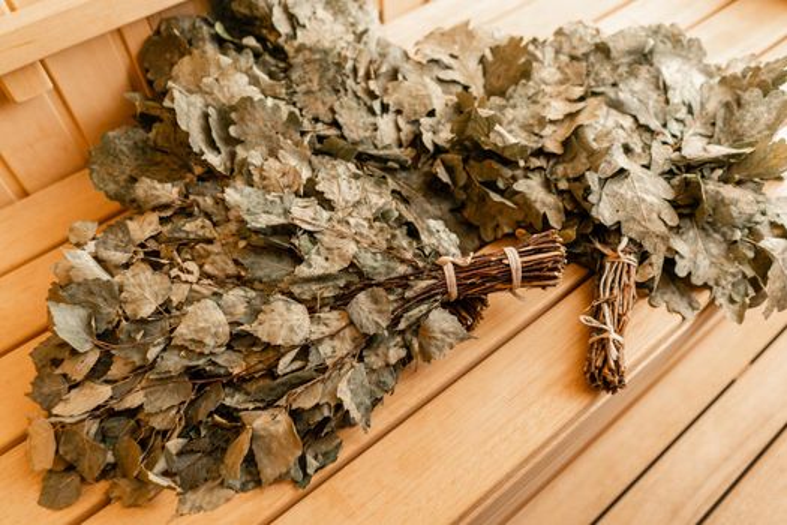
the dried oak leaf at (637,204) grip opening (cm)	7
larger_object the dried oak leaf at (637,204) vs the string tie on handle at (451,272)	dried oak leaf
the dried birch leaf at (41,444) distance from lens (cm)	66
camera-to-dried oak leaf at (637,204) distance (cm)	76
